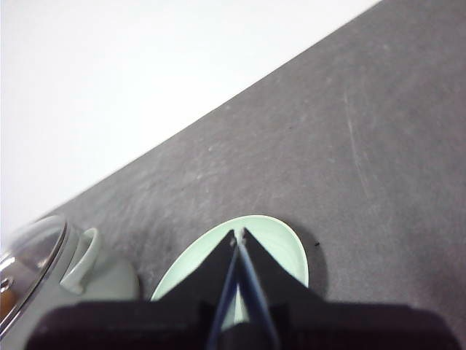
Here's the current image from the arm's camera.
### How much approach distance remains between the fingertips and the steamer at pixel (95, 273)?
Roughly 0.174 meters

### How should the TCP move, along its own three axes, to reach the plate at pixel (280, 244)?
0.044 meters right, 0.122 meters down, 0.179 meters forward

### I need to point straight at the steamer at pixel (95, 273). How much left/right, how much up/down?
0.152 meters left, 0.154 meters down

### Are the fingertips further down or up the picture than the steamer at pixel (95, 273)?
Up

